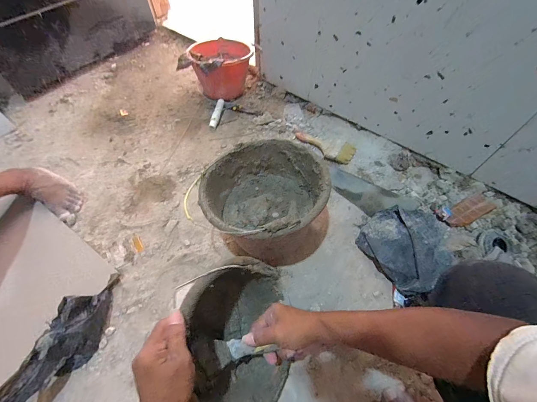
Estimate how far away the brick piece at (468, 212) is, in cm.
73.0
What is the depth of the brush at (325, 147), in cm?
85.4
